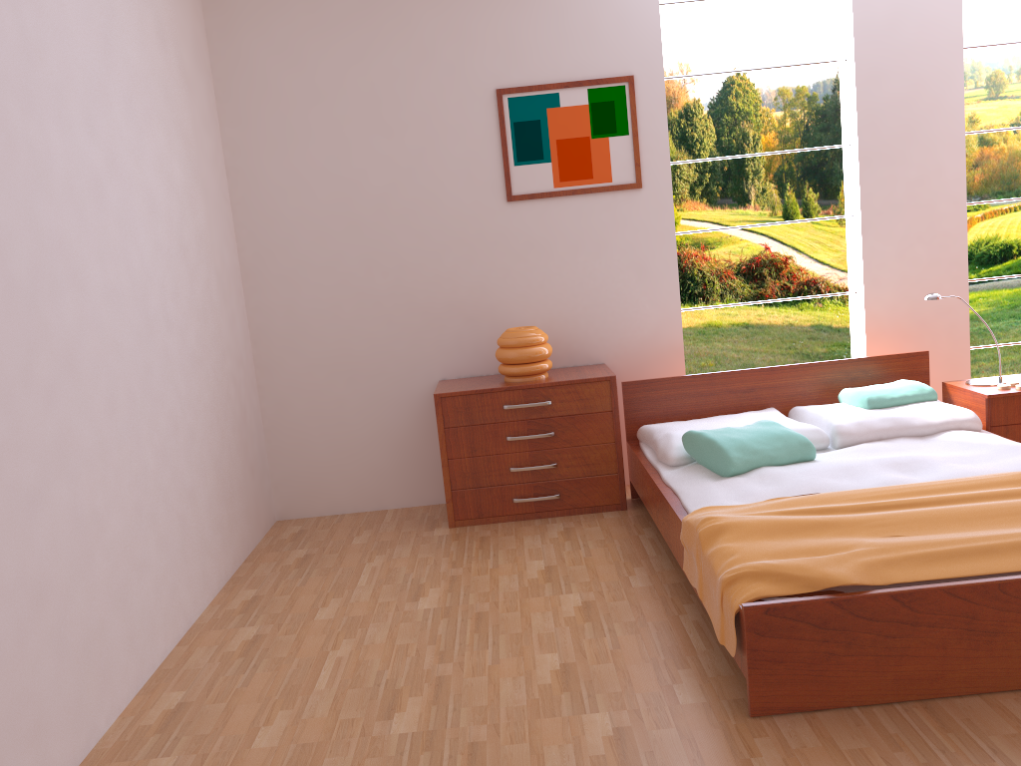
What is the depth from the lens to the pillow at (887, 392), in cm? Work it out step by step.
Edge pixels: (839, 401), (932, 387)
Actual span across the line of sight ≈ 41.1 cm
Span in pixels = √((932 − 839)² + (401 − 387)²) = 94 px
Focal length ≈ 880 px
Depth = focal length × actual span ÷ span in pixels = 880 × 41.1 ÷ 94 = 384.8 cm
